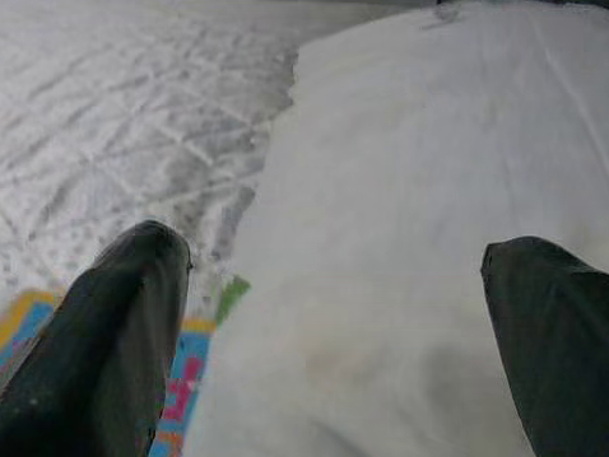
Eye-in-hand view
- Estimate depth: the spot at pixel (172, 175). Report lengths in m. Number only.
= 0.513
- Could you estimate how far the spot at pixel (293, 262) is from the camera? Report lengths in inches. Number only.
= 8.6
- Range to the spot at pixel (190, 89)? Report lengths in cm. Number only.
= 71.9
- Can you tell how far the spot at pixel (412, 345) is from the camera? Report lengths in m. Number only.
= 0.156
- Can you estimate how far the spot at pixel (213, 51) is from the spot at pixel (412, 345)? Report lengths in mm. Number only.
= 828
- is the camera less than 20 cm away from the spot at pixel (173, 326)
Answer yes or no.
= Yes
